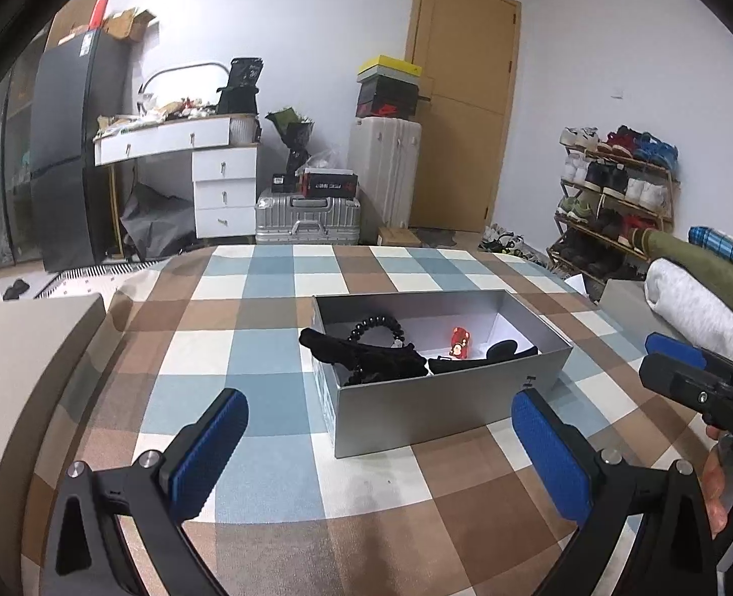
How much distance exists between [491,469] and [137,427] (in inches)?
9.76

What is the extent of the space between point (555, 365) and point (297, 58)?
79.77 inches

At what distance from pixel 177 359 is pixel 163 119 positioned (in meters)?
1.550

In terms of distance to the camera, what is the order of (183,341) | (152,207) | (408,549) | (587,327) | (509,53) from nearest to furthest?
1. (408,549)
2. (183,341)
3. (587,327)
4. (152,207)
5. (509,53)

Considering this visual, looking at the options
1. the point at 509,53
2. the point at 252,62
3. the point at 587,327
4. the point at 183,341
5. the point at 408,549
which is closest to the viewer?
the point at 408,549

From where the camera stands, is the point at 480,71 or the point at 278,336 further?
the point at 480,71

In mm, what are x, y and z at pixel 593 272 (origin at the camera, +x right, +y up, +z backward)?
(1130, 133, -1242)

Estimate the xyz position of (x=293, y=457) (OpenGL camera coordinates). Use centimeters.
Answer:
(-4.6, -9.9, -17.2)

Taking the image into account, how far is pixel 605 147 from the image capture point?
39.37 inches

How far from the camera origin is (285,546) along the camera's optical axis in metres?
0.118

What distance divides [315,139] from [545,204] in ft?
5.085

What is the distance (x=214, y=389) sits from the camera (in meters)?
0.211

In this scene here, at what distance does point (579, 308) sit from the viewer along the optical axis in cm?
41.3

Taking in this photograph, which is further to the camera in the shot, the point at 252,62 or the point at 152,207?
the point at 152,207

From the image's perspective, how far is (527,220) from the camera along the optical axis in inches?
76.67

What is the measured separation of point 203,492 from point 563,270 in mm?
1833

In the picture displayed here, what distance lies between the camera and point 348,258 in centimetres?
46.8

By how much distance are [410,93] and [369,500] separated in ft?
5.846

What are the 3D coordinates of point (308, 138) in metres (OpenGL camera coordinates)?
(-0.340, 0.915, -1.597)

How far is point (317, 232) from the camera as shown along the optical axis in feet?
4.434

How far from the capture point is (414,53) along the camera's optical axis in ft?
5.188

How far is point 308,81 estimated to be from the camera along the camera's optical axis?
4.996ft

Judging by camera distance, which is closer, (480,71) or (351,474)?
(351,474)
